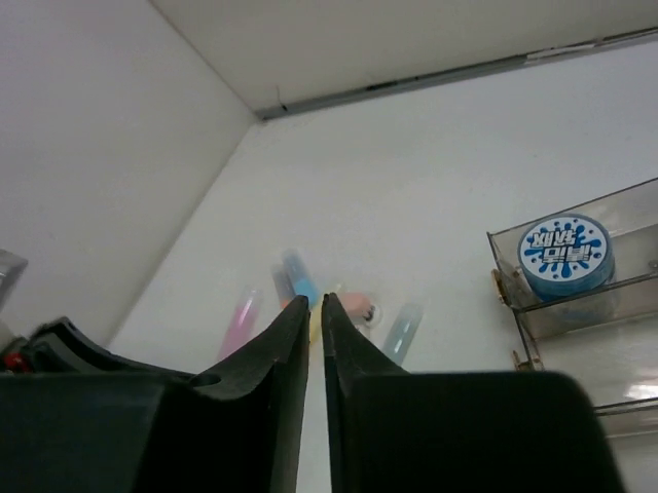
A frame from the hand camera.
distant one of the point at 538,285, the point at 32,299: The point at 32,299
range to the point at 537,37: 56.3 cm
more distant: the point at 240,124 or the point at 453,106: The point at 240,124
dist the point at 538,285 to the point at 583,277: 3.2 cm
